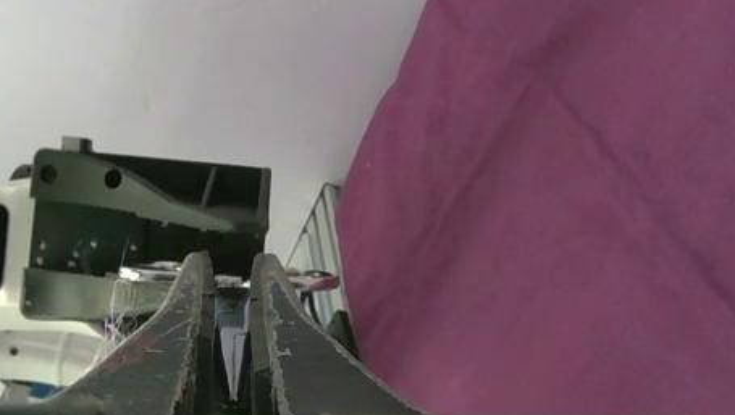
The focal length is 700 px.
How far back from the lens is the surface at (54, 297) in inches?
10.8 inches
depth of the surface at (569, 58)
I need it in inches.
18.5 inches
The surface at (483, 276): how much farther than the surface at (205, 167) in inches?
7.8 inches
